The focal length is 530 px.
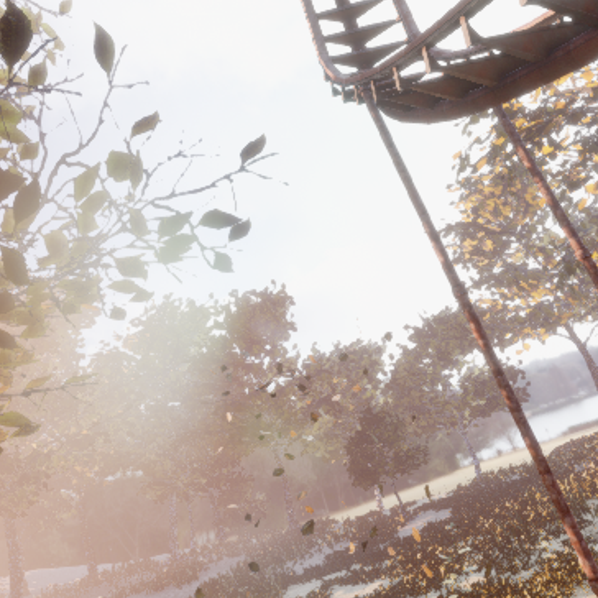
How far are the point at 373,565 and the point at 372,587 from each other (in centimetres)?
317

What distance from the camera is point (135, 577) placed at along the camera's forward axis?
6090 cm

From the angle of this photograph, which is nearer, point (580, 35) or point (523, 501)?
point (580, 35)

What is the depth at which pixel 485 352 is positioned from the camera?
7785 mm

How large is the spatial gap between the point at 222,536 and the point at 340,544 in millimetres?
38144

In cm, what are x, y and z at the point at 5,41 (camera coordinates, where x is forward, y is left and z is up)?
(513, 307, 269)

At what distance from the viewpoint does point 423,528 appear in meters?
38.0

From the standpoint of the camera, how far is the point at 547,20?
7.64m

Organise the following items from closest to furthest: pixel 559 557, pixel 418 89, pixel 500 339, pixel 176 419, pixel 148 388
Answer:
pixel 418 89, pixel 559 557, pixel 500 339, pixel 176 419, pixel 148 388

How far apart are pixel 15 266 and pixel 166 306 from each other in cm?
7352

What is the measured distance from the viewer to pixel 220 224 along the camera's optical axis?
10263 millimetres

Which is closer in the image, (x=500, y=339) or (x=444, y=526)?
(x=444, y=526)

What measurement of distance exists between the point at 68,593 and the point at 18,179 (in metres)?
74.4

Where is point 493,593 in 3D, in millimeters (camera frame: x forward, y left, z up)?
(20042, -6863, -10464)

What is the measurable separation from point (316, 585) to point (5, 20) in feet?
109

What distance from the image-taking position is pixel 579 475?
38053 mm

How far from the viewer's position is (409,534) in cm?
3846

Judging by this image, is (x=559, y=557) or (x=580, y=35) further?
(x=559, y=557)

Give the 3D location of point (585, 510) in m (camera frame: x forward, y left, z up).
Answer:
(28.43, -14.38, -10.56)

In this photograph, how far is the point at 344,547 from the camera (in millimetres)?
39788

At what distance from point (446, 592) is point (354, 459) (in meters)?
23.6

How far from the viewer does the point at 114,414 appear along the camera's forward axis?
59.1 meters

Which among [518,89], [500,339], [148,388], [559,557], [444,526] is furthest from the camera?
[148,388]
